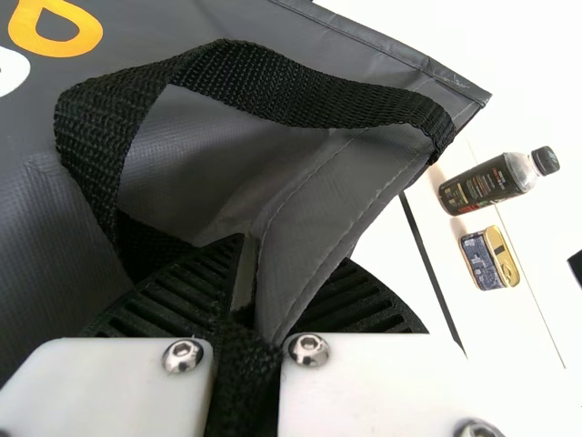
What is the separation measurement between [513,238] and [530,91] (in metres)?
0.283

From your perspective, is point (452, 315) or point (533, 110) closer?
point (452, 315)

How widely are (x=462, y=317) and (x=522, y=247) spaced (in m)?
0.283

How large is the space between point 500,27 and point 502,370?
55.2cm

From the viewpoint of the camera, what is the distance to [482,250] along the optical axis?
24.17 inches

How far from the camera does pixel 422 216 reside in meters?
0.547

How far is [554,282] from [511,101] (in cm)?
35.5

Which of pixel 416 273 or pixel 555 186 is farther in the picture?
pixel 555 186

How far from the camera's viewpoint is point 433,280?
0.517 metres

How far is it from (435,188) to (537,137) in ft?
0.803

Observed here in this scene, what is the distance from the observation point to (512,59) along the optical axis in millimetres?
674

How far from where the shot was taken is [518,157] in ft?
1.858

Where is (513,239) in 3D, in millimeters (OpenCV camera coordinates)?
(446, 54, 705)

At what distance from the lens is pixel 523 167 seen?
564mm

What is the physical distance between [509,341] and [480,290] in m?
0.095

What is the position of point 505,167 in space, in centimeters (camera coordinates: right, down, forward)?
(34.3, -7.2, 56.4)

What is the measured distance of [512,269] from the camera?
2.086 ft

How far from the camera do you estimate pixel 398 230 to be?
498 mm

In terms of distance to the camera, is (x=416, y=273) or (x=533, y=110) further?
(x=533, y=110)

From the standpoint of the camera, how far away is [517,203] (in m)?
0.692

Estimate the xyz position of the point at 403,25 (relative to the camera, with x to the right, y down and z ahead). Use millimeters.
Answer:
(160, -266, 502)
